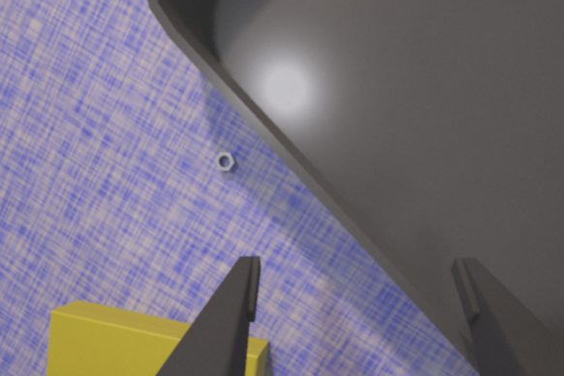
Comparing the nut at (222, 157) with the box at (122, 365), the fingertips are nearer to the nut.
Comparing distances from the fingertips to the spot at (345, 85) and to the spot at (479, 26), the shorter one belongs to the spot at (345, 85).
